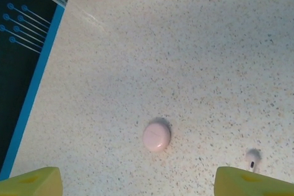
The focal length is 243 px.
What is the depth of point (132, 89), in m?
0.483
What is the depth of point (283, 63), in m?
0.328
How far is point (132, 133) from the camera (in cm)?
44.7
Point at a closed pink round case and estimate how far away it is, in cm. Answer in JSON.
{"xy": [157, 137], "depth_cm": 38.7}
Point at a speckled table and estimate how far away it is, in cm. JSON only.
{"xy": [195, 30], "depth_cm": 43.7}
